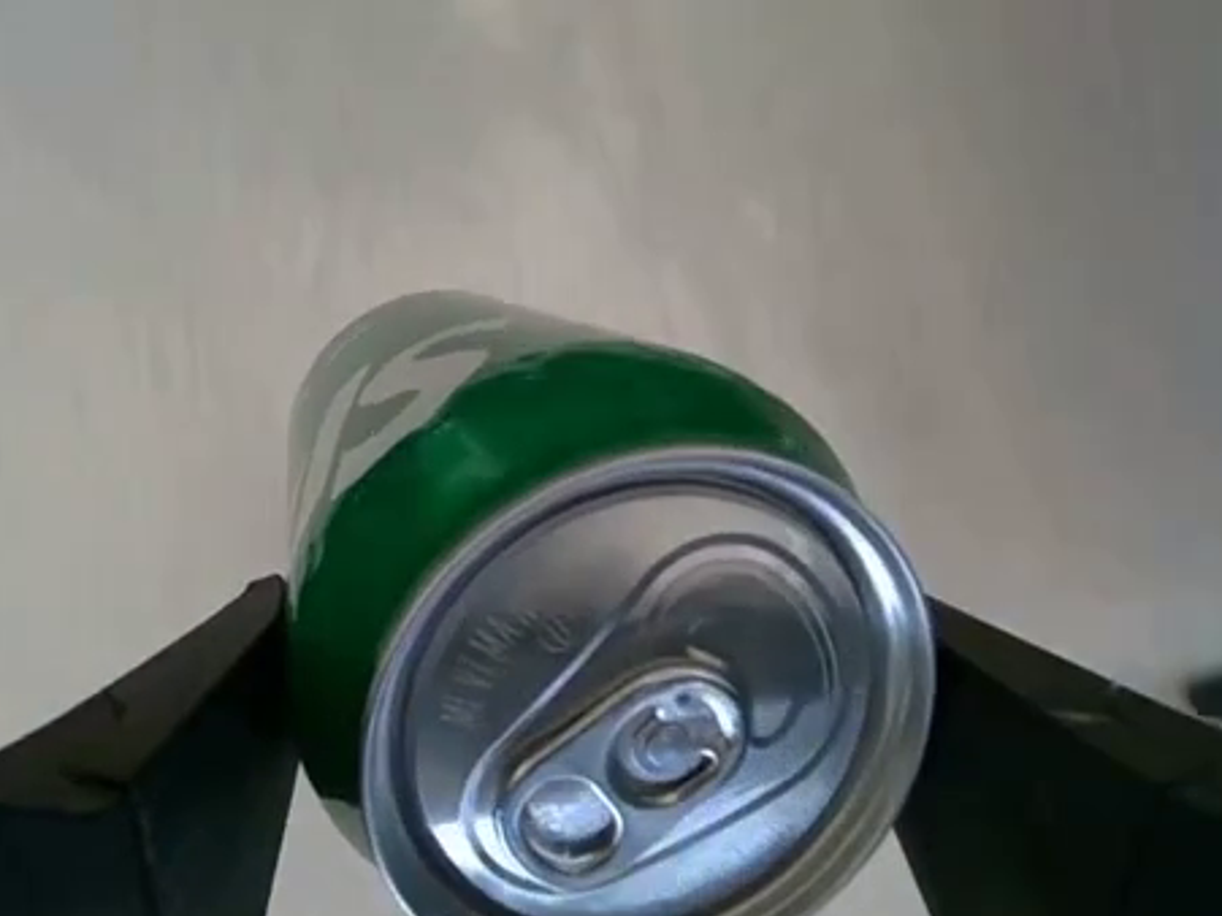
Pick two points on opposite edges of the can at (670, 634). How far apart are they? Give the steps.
Physical size ~ 5.7 cm
Endpoints: (291, 634), (928, 634)
Apparent size = 928 - 291 = 637 px
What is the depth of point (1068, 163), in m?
0.263
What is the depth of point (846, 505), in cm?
7.2
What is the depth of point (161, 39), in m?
0.269
